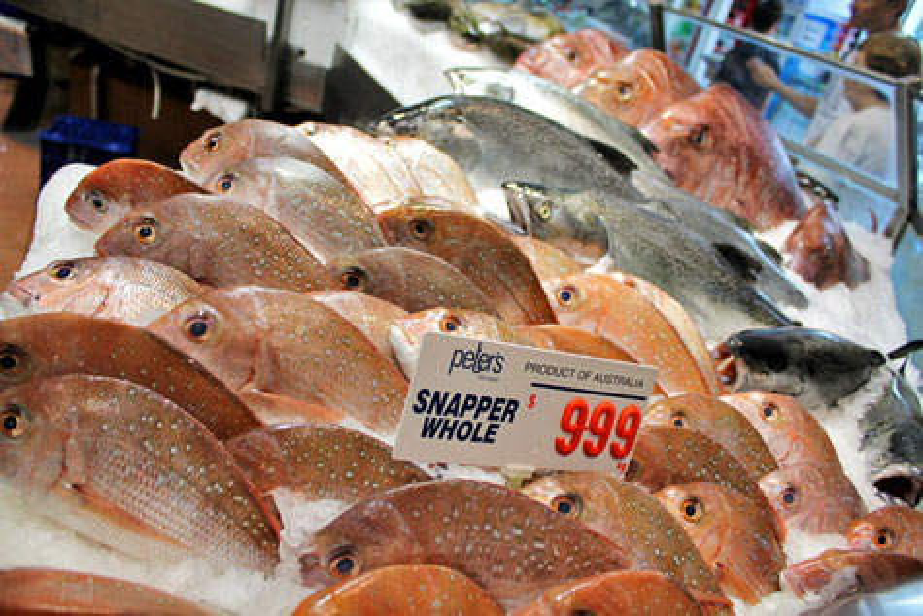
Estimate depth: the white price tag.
approximately 1051 mm
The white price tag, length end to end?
approximately 224 mm
